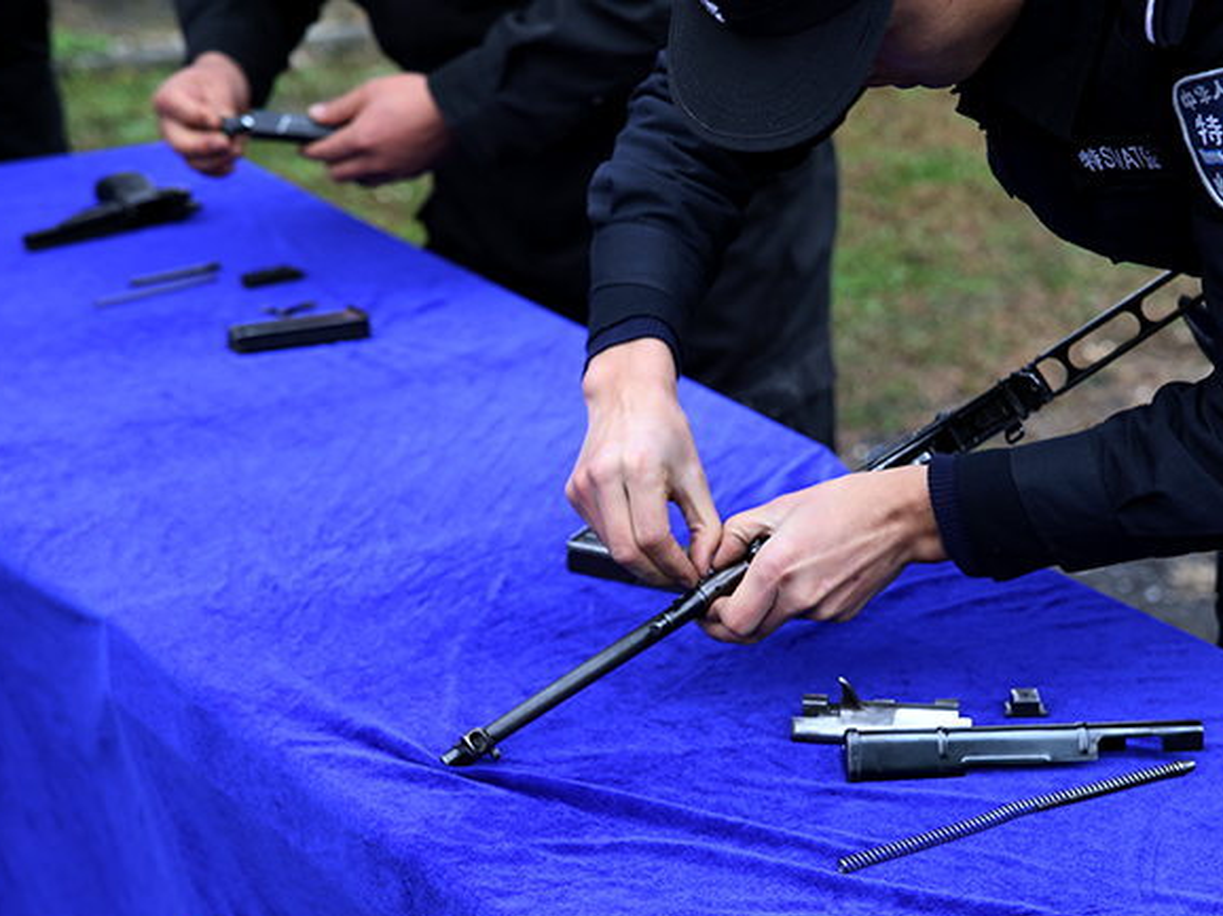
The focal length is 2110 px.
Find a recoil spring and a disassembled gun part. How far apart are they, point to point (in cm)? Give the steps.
Recoil spring: at (1012, 815), depth ≈ 155.3 cm
Disassembled gun part: at (997, 747), depth ≈ 159.6 cm
Offset in the image plane ≈ 4.6 cm
Depth offset = 159.6 - 155.3 = 4.3 cm
Distance = √(offset in the image plane² + depth offset²) = √(4.6² + 4.3²) = 6.3 cm
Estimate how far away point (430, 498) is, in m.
2.000
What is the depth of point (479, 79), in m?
2.381
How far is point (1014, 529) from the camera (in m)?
1.626
